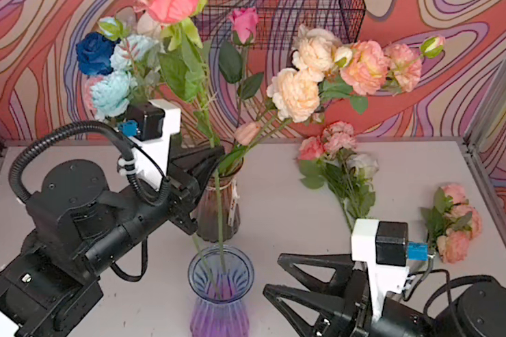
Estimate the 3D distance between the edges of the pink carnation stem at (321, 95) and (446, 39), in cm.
18.7
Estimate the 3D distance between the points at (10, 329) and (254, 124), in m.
0.52
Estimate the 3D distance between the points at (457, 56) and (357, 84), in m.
0.55
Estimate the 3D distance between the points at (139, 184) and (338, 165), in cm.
76.2
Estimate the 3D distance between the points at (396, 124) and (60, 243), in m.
1.05
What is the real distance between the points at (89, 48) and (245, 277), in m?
0.41
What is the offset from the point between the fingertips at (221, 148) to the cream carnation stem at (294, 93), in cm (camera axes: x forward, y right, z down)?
12.3, 10.6, -8.9
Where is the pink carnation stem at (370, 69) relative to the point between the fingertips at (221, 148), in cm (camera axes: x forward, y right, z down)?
11.3, 21.1, -12.1
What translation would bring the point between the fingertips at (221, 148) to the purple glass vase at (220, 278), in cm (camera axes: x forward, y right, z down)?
22.5, 0.2, 19.3
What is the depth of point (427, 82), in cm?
116.8
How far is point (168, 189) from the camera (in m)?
0.52
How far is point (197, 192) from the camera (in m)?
0.52
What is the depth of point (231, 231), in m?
1.03
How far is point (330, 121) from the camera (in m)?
1.22
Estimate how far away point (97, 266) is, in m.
0.50
